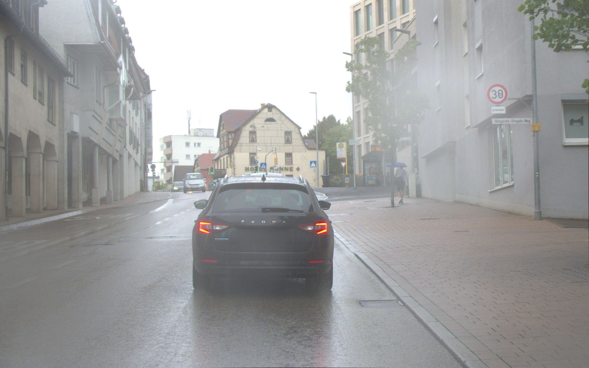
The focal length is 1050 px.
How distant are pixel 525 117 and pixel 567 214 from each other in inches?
156

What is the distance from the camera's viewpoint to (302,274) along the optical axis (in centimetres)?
1207

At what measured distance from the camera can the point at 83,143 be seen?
49.3 m

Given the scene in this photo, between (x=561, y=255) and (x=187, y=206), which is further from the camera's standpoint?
(x=561, y=255)

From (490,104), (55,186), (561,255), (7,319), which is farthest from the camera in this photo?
(55,186)

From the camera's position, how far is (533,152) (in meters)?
31.3

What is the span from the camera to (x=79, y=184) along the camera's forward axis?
57.0m

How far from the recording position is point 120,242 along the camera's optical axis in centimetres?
2394

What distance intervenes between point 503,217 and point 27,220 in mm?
16464

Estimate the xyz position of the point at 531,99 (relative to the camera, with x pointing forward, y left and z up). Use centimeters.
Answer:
(2905, -659, 222)

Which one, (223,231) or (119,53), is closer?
(223,231)

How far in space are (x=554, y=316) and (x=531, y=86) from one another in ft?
66.6

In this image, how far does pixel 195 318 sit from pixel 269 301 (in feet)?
4.72

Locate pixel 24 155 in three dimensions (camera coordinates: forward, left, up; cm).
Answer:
(3956, 1011, 95)

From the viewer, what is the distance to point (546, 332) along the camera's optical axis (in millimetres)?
9572

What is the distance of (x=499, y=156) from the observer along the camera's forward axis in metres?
35.9

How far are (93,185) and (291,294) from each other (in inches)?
1978

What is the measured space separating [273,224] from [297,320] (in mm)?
1121

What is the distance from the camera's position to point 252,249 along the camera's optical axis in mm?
12154

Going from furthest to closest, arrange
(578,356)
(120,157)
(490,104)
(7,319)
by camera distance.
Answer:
(120,157)
(490,104)
(7,319)
(578,356)

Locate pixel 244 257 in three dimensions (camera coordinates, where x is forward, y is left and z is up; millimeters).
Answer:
(12151, 549, -884)

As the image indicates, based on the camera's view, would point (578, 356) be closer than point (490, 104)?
Yes

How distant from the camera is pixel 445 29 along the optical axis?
4447cm
